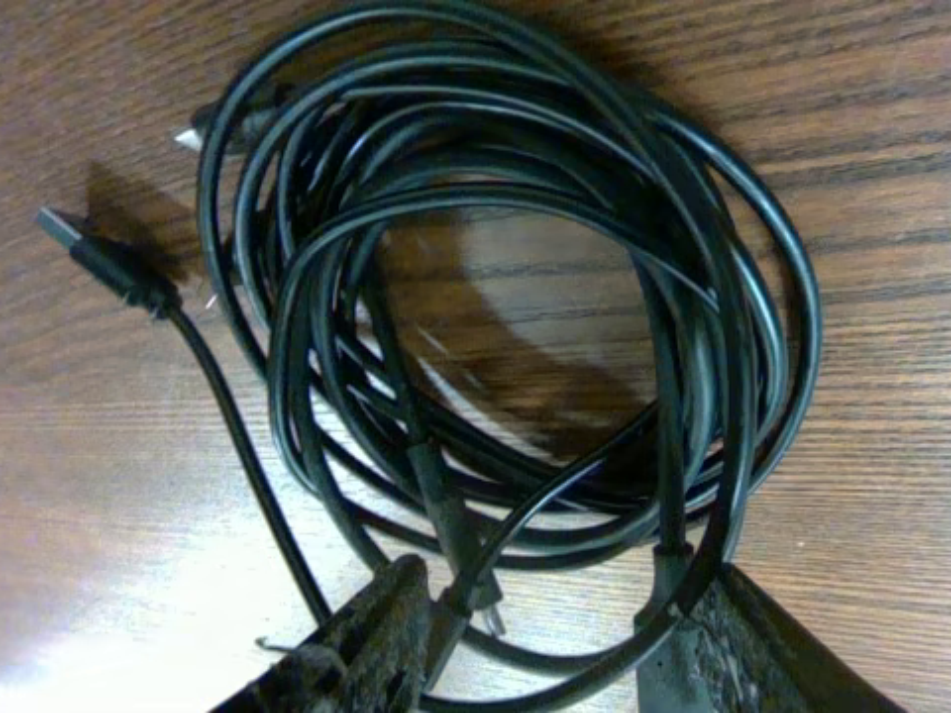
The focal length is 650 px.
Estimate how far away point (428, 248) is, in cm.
12.4
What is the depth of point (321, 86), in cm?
9.8
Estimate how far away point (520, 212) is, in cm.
11.4
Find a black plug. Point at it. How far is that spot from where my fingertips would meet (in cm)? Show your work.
Where the fingertips would meet: at (569, 591), depth ≈ 9.5 cm
Black plug: at (104, 256), depth ≈ 14.4 cm
Forward = object depth - fingertip depth = 14.4 - 9.5 = 4.9 cm
Right of the fingertips ≈ -10.5 cm
Down from the fingertips ≈ -5.7 cm
Distance = √(forward² + right² + down²) = √(4.9² + (-10.5)² + (-5.7)²) = 12.9 cm
